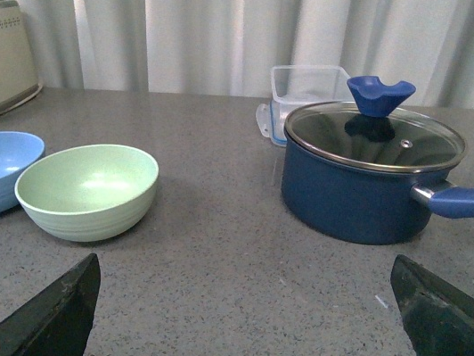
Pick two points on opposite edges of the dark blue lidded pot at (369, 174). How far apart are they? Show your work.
True span ≈ 16.9 cm
Edges: (356, 77), (401, 241)
Span in pixels = √((401 - 356)² + (241 - 77)²) = 170 px
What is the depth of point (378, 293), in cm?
29.6
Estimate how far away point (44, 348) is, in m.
0.07
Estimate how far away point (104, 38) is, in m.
0.74
